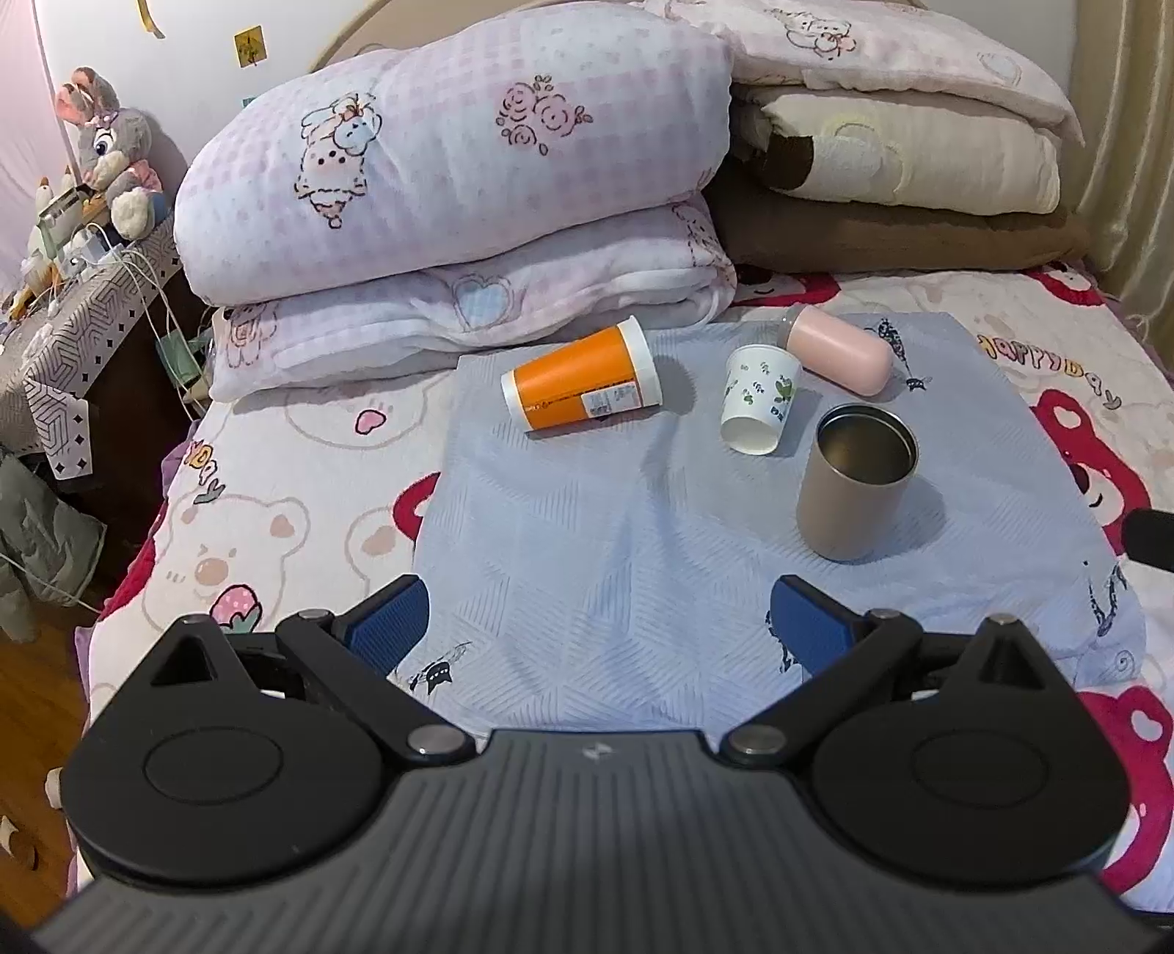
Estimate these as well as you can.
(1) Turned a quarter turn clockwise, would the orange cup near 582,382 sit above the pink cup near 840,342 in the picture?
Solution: yes
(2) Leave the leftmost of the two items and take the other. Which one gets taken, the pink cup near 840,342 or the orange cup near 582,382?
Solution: the pink cup
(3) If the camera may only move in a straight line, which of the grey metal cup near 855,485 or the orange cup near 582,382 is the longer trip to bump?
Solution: the orange cup
